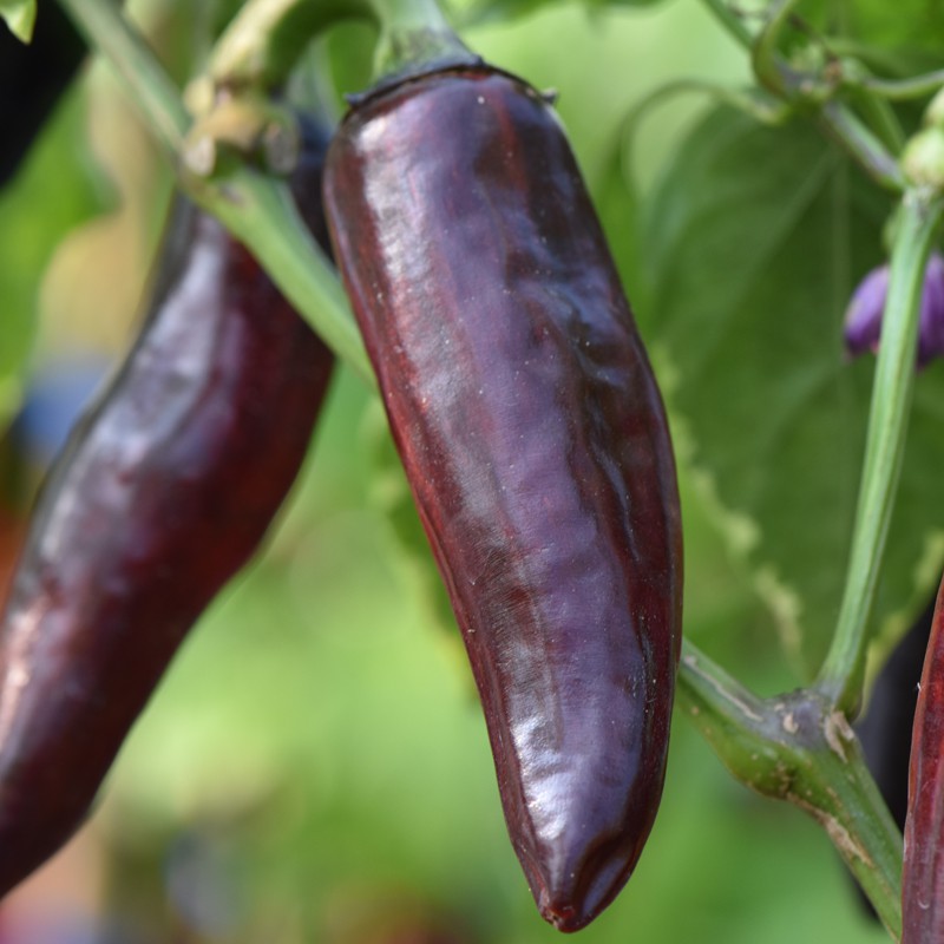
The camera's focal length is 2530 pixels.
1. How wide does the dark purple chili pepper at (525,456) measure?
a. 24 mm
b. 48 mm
a
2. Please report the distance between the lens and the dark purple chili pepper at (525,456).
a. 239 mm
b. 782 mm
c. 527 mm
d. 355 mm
a
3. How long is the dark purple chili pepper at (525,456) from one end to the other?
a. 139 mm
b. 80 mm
b
